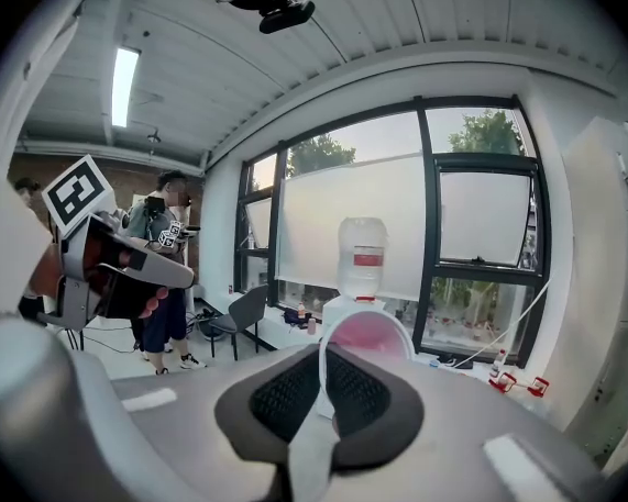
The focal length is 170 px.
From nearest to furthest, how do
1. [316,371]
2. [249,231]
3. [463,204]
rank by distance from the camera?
[316,371] < [463,204] < [249,231]

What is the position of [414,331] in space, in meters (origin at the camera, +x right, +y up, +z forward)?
(0.764, -0.609, 1.066)

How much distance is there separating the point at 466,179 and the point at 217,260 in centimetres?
311.9

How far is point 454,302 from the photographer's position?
1.011m

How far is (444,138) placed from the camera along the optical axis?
1.057 meters

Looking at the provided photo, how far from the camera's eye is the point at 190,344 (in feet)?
4.935

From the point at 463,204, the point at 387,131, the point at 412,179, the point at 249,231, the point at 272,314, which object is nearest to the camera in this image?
the point at 463,204

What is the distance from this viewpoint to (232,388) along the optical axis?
51 mm

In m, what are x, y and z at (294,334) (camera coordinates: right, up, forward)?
(-0.189, -0.770, 1.428)

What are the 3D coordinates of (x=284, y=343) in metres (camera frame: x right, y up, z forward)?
(-0.301, -0.908, 1.497)

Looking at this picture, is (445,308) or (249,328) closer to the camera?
(445,308)

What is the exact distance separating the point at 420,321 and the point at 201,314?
2.540 meters

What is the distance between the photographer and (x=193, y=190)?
9.176 ft

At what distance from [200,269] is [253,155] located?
89.10 inches

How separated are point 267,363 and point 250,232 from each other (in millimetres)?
2628

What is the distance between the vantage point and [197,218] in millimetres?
2909

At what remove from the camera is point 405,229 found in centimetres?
123.7

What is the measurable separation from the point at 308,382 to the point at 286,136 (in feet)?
8.145

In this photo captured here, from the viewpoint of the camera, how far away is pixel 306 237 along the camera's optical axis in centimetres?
182.9

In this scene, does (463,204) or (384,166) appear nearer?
(463,204)

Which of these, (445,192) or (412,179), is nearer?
(445,192)

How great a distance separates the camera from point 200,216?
9.675ft

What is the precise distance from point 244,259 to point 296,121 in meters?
2.098
